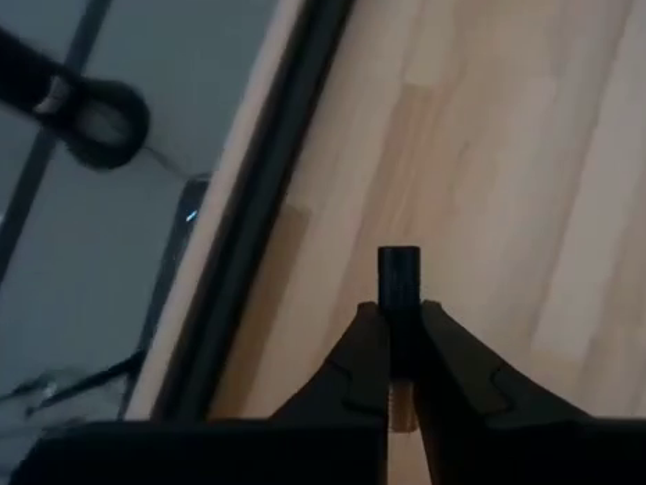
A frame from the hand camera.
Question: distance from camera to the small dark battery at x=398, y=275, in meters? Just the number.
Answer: 0.098

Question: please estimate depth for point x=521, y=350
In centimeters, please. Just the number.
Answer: 18.6

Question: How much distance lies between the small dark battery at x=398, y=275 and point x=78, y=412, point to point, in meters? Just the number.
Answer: 1.341

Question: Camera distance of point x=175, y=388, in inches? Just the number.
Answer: 7.9

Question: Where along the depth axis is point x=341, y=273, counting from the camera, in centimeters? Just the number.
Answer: 20.9

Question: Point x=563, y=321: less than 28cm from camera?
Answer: Yes.

